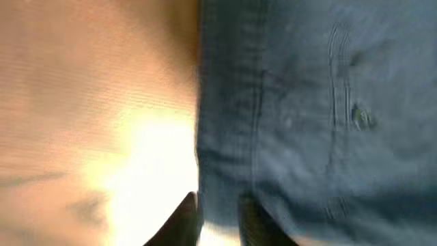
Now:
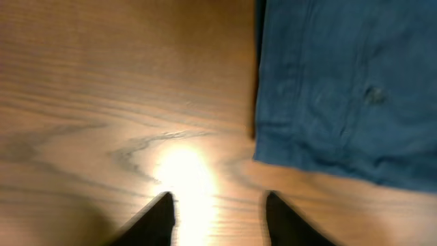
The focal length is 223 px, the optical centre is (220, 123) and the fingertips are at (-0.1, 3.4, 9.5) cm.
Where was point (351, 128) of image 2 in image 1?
[341, 163]
